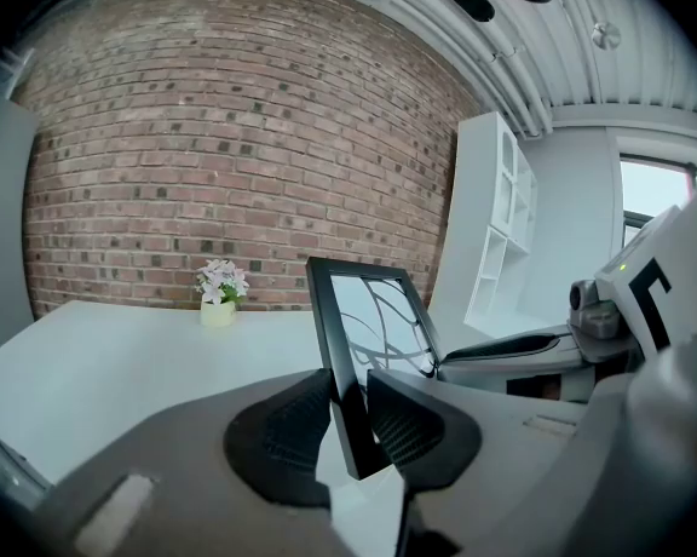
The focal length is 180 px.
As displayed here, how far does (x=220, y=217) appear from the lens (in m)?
0.523

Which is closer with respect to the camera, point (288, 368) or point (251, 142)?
point (288, 368)

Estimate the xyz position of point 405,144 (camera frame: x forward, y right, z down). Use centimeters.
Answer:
(75.9, 28.2, -65.4)

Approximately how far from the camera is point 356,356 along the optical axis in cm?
12.2

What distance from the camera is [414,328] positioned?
151 millimetres

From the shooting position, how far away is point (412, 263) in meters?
0.960

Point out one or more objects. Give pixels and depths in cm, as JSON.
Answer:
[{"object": "brick wall", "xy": [235, 135], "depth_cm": 46.4}, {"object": "small flower pot", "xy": [218, 297], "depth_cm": 42.5}]

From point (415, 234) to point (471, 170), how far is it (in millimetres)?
485

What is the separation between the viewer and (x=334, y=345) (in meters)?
0.118

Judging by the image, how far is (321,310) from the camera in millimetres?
126

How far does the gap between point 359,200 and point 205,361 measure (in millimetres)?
757

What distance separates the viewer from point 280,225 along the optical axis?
0.622 metres

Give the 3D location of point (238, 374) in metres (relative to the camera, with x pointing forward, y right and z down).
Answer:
(0.323, -0.231, 0.203)

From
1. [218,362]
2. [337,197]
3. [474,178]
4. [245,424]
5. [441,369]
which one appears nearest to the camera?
[245,424]

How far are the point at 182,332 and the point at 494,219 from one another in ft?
4.270

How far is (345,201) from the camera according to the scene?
0.709 meters

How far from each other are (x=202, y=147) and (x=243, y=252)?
0.396 m

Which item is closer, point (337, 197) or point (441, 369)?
point (441, 369)
